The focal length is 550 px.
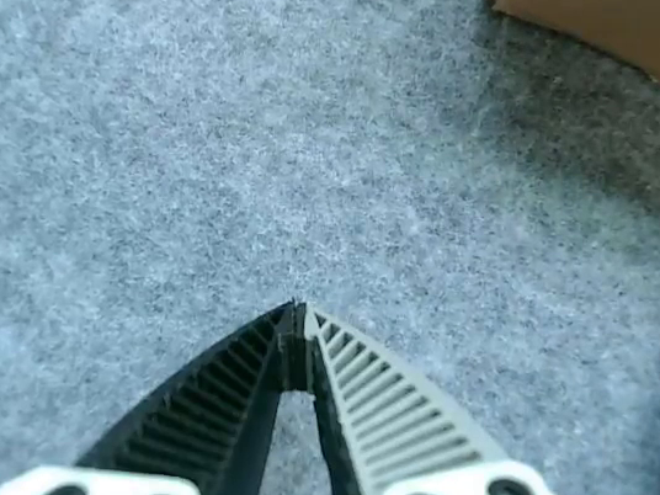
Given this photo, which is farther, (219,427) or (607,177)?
(607,177)

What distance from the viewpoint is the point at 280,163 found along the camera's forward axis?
5.41 inches

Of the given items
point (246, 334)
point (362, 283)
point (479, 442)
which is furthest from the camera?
point (362, 283)

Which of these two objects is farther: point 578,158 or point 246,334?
point 578,158

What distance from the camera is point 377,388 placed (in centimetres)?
10.0

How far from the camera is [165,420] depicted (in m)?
0.09

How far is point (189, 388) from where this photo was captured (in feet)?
0.32

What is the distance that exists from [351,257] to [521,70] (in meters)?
0.07

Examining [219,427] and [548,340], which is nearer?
[219,427]

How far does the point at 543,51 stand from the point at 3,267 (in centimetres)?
14.6

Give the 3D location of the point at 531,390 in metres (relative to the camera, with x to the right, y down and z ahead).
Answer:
(0.050, 0.036, 0.141)

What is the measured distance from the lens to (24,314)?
0.13 meters

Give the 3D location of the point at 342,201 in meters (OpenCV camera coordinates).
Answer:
(0.003, -0.012, 0.139)

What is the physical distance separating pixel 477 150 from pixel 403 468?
8.8cm

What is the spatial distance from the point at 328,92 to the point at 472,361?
0.08 m

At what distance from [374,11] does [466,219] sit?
5.9cm

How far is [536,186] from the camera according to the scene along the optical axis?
0.477 ft

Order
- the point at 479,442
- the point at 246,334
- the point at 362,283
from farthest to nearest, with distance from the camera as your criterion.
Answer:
the point at 362,283, the point at 246,334, the point at 479,442

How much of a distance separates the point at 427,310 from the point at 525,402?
3.3cm

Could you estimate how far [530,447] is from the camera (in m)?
0.14

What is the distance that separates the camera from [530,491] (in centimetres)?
7.6

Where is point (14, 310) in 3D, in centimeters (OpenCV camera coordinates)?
(-7.2, 1.4, 12.7)

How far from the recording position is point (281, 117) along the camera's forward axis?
5.44 inches
